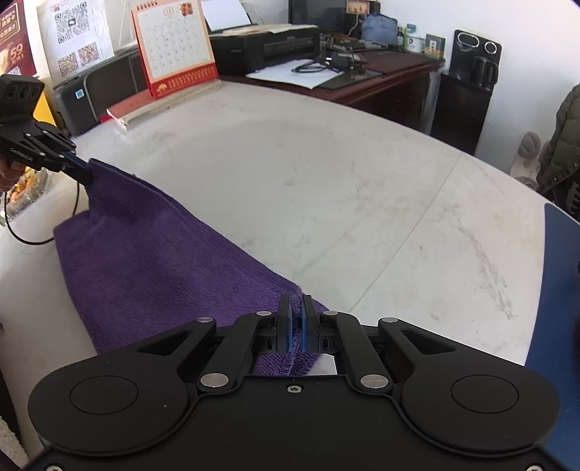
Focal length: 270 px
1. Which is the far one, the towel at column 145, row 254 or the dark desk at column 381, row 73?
Probably the dark desk.
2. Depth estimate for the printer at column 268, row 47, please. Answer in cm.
Estimated at 68.3 cm.
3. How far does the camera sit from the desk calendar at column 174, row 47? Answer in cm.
Roughly 44.7 cm.
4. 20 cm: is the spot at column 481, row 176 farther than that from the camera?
yes
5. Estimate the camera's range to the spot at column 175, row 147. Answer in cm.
About 37.9 cm.
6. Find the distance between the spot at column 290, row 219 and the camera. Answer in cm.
The spot at column 290, row 219 sits about 25.6 cm away.
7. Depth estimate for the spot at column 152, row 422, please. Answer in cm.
Estimated at 3.9 cm.
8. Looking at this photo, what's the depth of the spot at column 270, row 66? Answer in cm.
Approximately 72.3 cm.
